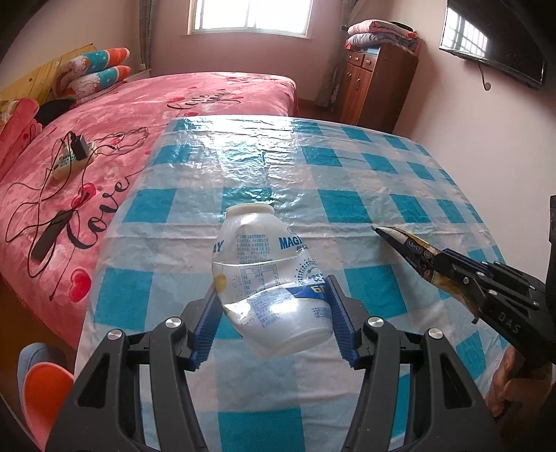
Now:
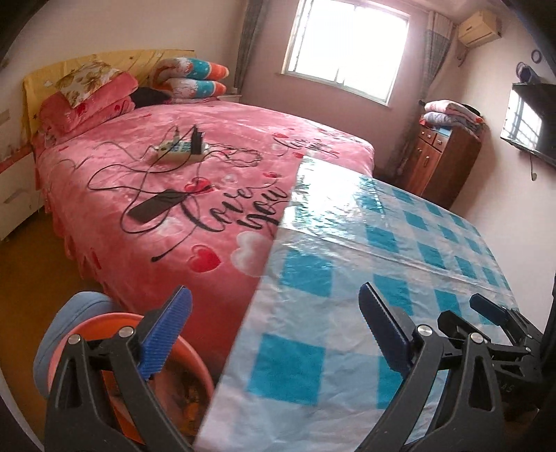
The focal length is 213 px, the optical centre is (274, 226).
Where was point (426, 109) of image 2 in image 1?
[350, 32]
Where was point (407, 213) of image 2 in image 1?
[308, 149]
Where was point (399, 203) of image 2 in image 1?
[296, 139]
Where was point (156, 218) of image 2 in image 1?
[49, 252]
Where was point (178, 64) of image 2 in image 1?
[74, 65]
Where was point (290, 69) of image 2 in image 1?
[196, 27]
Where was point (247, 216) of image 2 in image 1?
hidden
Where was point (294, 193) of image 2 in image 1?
[139, 177]
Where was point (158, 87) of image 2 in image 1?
[63, 95]
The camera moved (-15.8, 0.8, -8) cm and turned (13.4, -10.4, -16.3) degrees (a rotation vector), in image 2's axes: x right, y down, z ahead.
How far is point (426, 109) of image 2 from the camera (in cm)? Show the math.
Same point in image 1: (350, 32)
Lens distortion: too large to triangulate
Estimated depth: about 140.6 cm
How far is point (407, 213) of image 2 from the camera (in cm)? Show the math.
Same point in image 1: (308, 149)
Lens distortion: too large to triangulate
Estimated depth: about 40.4 cm
